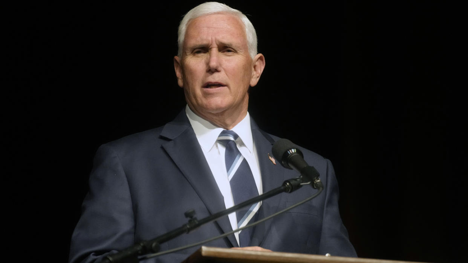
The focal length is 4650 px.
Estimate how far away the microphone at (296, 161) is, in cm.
909.1
